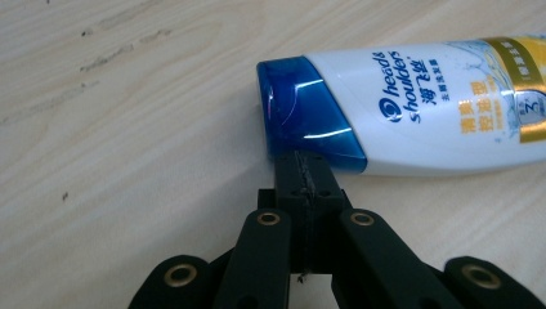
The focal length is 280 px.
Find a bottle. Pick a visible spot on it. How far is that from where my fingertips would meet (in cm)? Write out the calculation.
Where the fingertips would meet: pixel (296, 173), depth ≈ 11.4 cm
Bottle: pixel (426, 110), depth ≈ 11.1 cm
Forward = object depth - fingertip depth = 11.1 - 11.4 = -0.3 cm
Right of the fingertips ≈ 5.2 cm
Down from the fingertips ≈ -2.5 cm
Distance = sqrt(forward^2 + right^2 + down^2) = sqrt((-0.3)^2 + 5.2^2 + (-2.5)^2) = 5.8 cm
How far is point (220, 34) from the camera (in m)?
0.161
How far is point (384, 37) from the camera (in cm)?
16.3
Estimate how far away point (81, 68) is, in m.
0.150
